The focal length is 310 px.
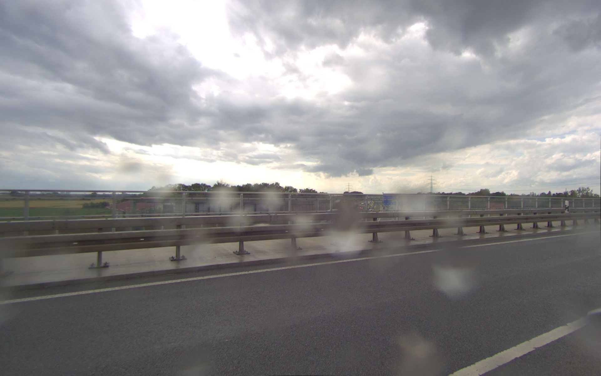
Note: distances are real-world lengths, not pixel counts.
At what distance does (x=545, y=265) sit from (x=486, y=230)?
510 cm

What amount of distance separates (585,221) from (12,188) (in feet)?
74.5

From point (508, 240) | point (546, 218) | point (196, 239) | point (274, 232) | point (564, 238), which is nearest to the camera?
point (196, 239)

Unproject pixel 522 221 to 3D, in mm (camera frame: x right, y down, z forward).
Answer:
(10580, 1464, 14810)

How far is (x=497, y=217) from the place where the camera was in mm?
11687

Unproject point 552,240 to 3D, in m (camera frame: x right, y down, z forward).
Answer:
(7.85, 1.52, 9.70)

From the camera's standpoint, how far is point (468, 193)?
16563 millimetres

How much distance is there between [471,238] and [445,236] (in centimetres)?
86

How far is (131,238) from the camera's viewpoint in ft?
18.3

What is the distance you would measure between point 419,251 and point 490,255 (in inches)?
61.9

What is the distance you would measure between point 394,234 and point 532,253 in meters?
3.57

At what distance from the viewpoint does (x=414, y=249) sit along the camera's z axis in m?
7.73

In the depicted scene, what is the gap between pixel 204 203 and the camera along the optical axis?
42.5m

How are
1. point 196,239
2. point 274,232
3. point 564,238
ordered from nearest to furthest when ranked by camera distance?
point 196,239, point 274,232, point 564,238

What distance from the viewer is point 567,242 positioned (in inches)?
373

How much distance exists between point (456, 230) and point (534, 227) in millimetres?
4285

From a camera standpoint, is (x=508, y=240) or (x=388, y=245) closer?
(x=388, y=245)

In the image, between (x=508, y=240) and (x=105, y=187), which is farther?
(x=508, y=240)

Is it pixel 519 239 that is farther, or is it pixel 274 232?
pixel 519 239

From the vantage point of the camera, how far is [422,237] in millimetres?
9486

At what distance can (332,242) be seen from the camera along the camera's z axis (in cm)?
802

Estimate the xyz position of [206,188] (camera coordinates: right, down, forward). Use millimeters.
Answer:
(-2994, -44, 9589)

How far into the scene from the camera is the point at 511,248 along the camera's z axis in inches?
326
